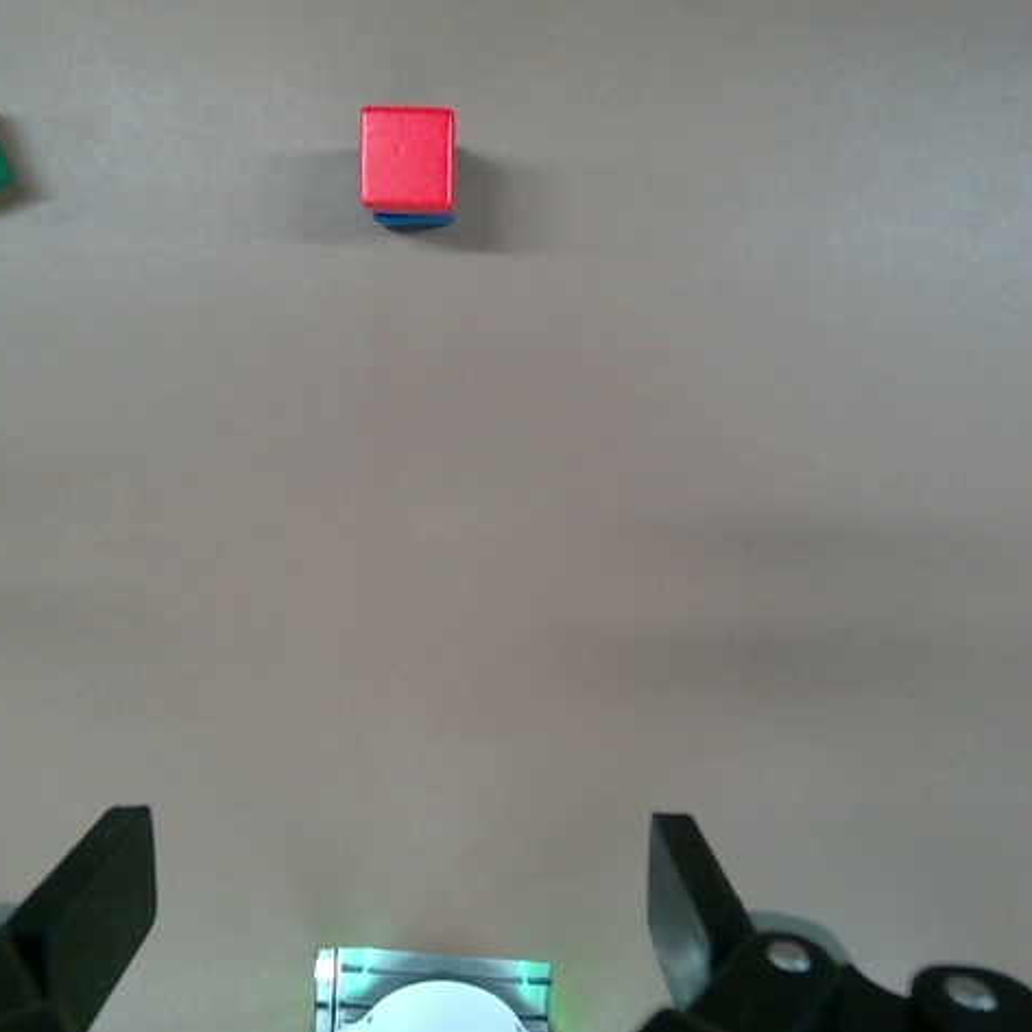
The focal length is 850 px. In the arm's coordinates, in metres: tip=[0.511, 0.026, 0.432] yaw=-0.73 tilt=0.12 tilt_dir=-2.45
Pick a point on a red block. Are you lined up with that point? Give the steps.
Red block: pixel (406, 156)
Going straight down, the gripper lands at: (455, 465)
Gap right in the picture ≈ -0.022 m
Gap up in the picture ≈ 0.185 m
Picture right, in the arm's axes = (cos(yaw), sin(yaw)) = (cos(-0.73), sin(-0.73)) = (0.745, -0.667)
Picture up, in the arm's axes = (-sin(yaw), cos(yaw)) = (0.667, 0.745)
Move = gap right × picture right + gap up × picture up = -0.022 × (0.745, -0.667) + 0.185 × (0.667, 0.745) = (0.107, 0.152) m
Target = tip + move = (0.511, 0.026) + (0.107, 0.152) = (0.618, 0.178) m
Length of the move = √(0.107² + 0.152²) = 0.186 m
Lined up (within 0.02 m)? 0.186 ≥ 0.02, so no
